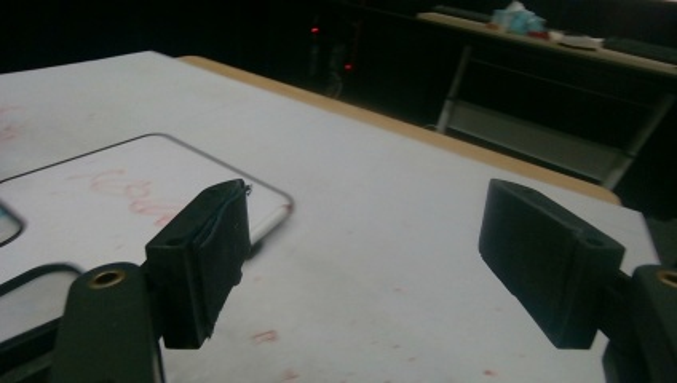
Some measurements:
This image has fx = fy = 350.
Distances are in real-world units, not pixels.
1. Distance of point (605, 82) relative to point (216, 281)? A rough figure will do.
Around 67 inches, point to point.
2. Compared with point (190, 358), is point (411, 50) farther from the camera? (Y/N)
Y
3. Given point (233, 345) and point (216, 281), return the one farther from the camera.
The more distant is point (233, 345).
4. How far away from the viewer does point (605, 82) sit? A rough figure will do.
It's 52 inches away.
5. If you stretched a string from point (411, 50) straight to point (241, 316), how long would it be? A rough figure will do.
That's roughly 69 inches.
6. Using depth, how far is point (190, 358) from point (233, 345)? A rough figure will do.
I get 1 inch.
7. Point (264, 50): less than 30 inches from camera? (Y/N)
N
